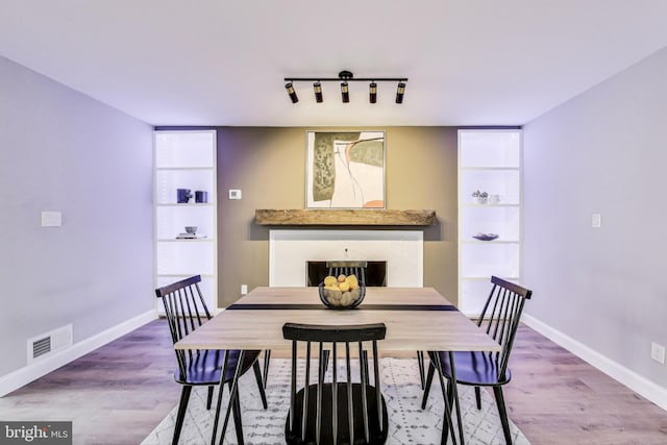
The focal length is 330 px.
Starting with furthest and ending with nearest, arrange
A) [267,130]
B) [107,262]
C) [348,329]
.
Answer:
[267,130]
[107,262]
[348,329]

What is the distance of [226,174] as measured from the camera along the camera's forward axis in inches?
158

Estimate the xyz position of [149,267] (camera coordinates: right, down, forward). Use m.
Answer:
(-2.22, 0.54, 3.95)

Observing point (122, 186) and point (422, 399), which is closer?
point (422, 399)

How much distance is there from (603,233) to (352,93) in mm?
2397

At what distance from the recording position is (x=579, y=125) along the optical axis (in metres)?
2.94

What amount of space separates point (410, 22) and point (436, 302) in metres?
1.68

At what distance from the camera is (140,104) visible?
10.6 feet

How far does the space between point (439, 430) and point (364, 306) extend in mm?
818

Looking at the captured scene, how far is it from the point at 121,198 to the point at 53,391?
6.11 feet

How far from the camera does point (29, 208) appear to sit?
8.06 feet

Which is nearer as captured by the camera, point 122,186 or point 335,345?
point 335,345

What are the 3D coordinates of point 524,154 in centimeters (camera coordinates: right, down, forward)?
(227, -80, 389)

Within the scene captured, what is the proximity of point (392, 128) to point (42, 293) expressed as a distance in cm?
371

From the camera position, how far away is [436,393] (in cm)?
228

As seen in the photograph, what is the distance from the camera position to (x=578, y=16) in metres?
1.80

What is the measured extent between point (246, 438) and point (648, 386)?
2.66 metres

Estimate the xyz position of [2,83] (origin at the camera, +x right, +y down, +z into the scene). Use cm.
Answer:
(-229, -96, 226)

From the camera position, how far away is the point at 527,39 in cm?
203

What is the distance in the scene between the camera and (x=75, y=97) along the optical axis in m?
2.87

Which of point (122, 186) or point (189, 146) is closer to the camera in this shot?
point (122, 186)

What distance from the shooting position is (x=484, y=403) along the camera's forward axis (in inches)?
85.2

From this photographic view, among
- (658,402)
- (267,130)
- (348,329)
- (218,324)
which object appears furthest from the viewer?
(267,130)
